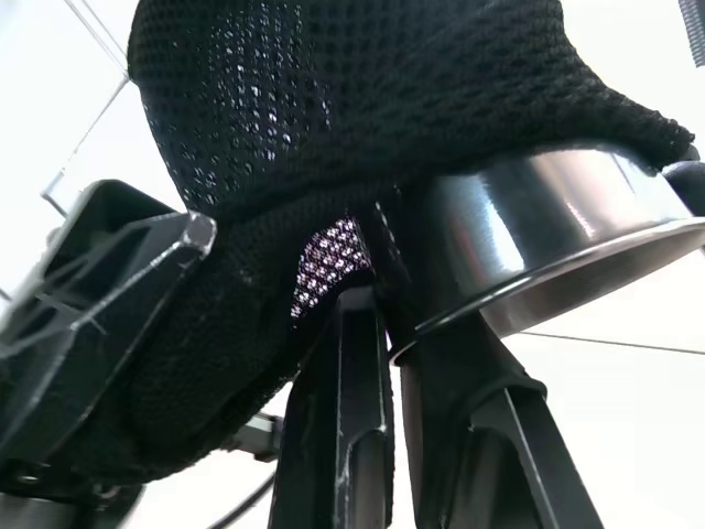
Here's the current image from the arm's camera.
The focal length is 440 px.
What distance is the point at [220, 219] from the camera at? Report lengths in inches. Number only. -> 2.8
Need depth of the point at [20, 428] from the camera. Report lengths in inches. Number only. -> 2.7
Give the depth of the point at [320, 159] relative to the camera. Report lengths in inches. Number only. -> 2.7
